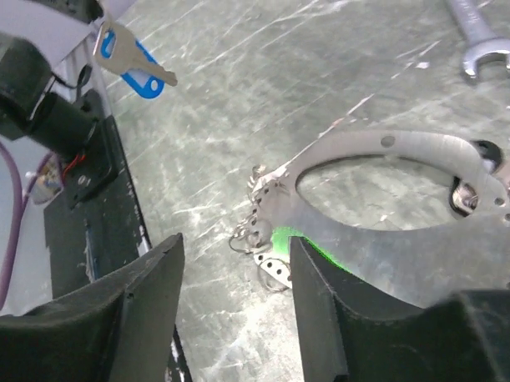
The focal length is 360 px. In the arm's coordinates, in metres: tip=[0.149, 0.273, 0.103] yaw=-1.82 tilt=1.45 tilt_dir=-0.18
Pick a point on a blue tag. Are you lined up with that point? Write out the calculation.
Blue tag: pixel (133, 78)
Going straight down, the gripper lands at: (322, 300)
Offset right in the picture ≈ -0.054 m
Offset up in the picture ≈ 0.104 m
Picture right, in the arm's axes = (cos(yaw), sin(yaw)) = (cos(-1.82), sin(-1.82)) = (-0.247, -0.969)
Picture up, in the arm's axes = (-sin(yaw), cos(yaw)) = (0.969, -0.247)
Move = offset right × picture right + offset up × picture up = -0.054 × (-0.247, -0.969) + 0.104 × (0.969, -0.247) = (0.114, 0.027) m
Goal = tip + move = (0.149, 0.273) + (0.114, 0.027) = (0.263, 0.300) m
Length of the move = √(0.114² + 0.027²) = 0.117 m
Lined up (within 0.02 m)? 0.117 ≥ 0.02, so no
